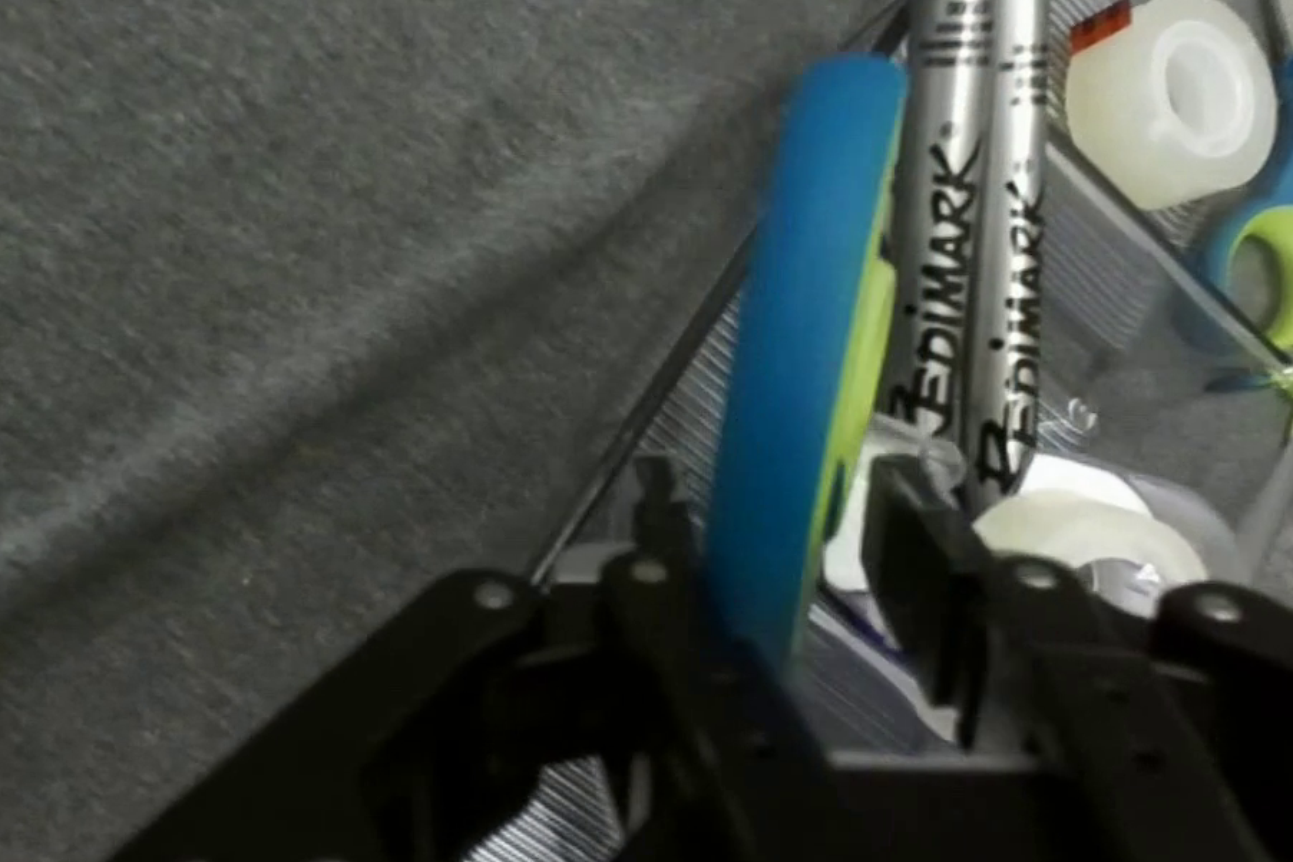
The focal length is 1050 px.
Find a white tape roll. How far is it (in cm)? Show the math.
Position in the image: (1184, 101)
Endpoints: (1119, 31), (1242, 183)
Span in the image = sqrt((1242 - 1119)**2 + (183 - 31)**2) = 196 px
Real span ~ 5.2 cm
Depth = focal length * real span / span in the image = 1050 * 5.2 / 196 = 27.9 cm
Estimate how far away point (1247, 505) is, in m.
0.281
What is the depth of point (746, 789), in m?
0.082
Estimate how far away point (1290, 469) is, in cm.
28.3
